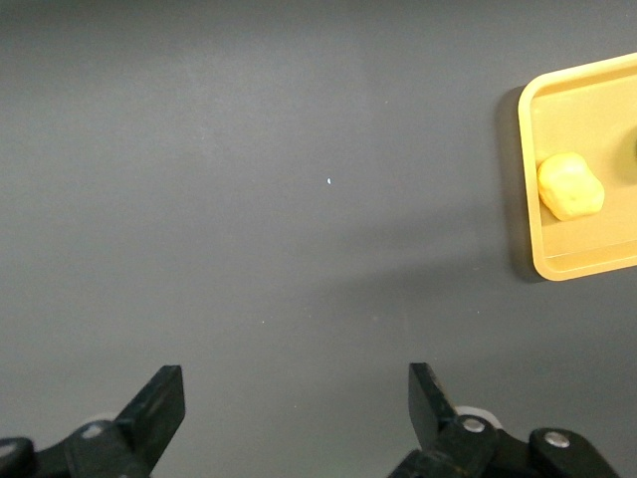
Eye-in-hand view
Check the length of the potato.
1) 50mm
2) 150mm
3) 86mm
3
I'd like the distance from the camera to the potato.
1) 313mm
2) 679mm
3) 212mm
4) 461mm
4
